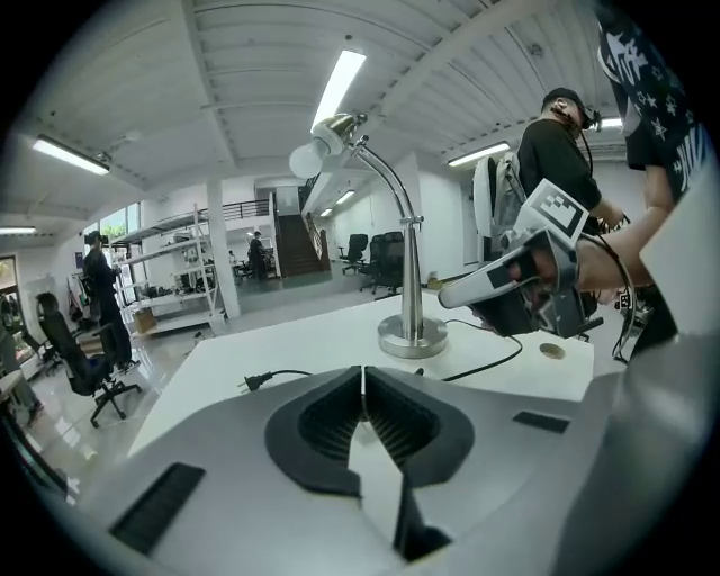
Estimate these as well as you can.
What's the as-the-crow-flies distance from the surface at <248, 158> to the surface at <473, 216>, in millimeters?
5008 mm
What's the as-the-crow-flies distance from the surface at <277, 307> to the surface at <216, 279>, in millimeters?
1224 mm
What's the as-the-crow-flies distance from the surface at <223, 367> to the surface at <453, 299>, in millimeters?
444 mm
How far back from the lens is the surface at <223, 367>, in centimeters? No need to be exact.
28 cm
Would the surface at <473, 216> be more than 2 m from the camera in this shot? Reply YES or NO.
YES
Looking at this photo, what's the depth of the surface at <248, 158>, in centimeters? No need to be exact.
224 cm
